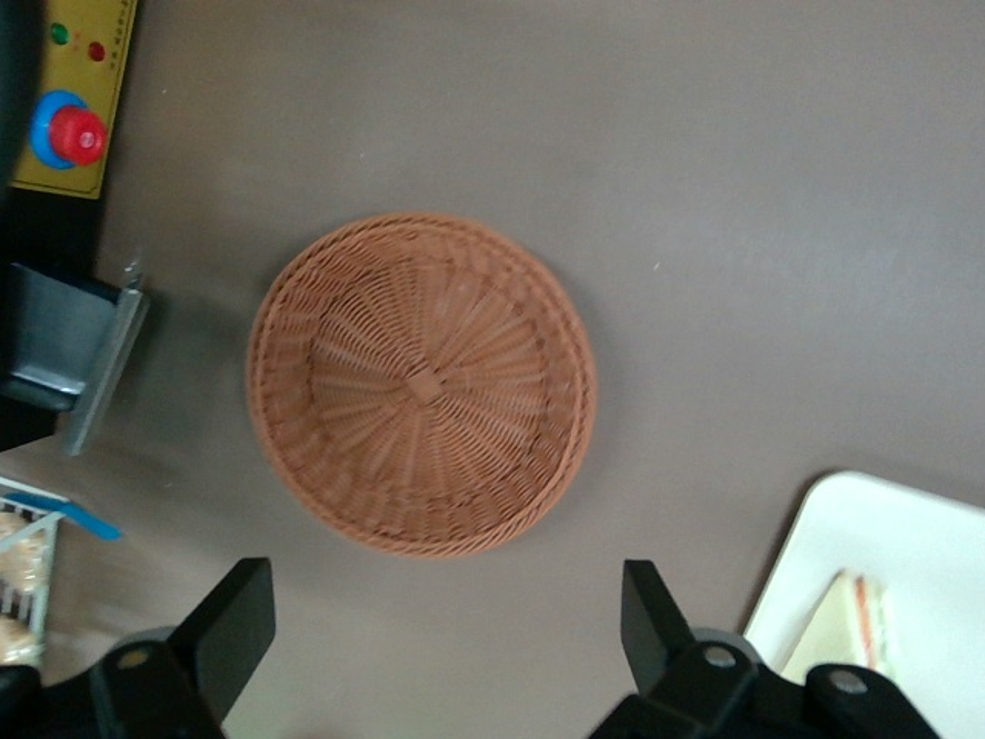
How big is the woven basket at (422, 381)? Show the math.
Actual span ≈ 28.9 cm
Opposite edges: (248, 384), (594, 384)
Span in the image = 594 - 248 = 346 px
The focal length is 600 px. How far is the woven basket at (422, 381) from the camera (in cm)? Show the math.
Distance = focal length × actual span / span in the image = 600 × 28.9 / 346 = 50.1 cm
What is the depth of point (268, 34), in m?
0.495
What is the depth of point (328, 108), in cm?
50.2
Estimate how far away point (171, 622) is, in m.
0.636
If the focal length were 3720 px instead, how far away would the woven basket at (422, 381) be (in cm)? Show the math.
Distance = focal length × actual span / span in the image = 3720 × 28.9 / 346 = 310.7 cm
